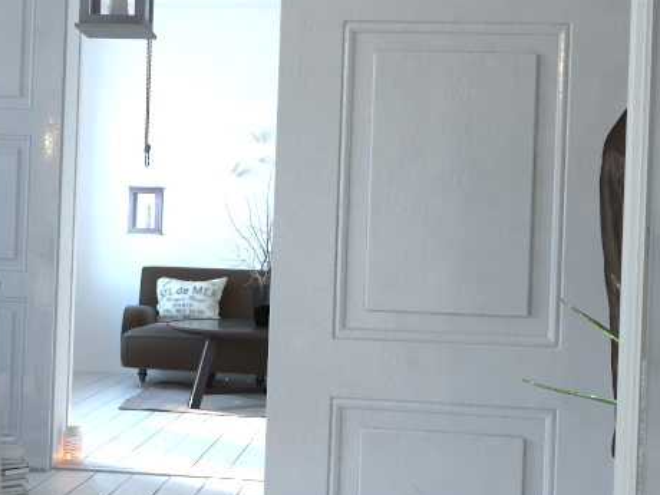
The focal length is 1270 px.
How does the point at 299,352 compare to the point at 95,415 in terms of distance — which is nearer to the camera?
the point at 299,352

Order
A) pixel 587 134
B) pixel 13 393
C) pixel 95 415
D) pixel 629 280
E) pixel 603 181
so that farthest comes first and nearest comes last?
pixel 95 415
pixel 13 393
pixel 587 134
pixel 603 181
pixel 629 280

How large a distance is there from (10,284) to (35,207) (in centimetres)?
36

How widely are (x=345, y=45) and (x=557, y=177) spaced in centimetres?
47

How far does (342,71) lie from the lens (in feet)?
8.00

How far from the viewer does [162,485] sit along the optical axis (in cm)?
538

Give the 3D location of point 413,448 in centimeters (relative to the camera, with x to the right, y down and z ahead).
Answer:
(16, 38, 243)

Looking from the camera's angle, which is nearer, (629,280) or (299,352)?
(629,280)

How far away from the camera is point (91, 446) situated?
626 centimetres

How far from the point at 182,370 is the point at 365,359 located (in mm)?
6378

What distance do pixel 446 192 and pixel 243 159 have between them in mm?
7229

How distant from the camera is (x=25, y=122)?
217 inches

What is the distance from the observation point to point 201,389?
309 inches

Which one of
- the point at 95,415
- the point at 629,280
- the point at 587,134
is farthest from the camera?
the point at 95,415

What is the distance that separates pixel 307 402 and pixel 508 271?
45cm

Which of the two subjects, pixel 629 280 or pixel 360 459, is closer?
pixel 629 280

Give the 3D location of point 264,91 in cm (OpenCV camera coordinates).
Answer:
(-49, -118, 957)

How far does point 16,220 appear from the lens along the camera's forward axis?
5.53m

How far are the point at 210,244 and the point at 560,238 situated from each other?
7.31m

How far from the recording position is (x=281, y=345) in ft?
8.02

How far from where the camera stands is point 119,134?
9.63m

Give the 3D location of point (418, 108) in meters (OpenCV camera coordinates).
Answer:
(0.17, -0.26, 2.43)

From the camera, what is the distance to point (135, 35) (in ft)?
13.3
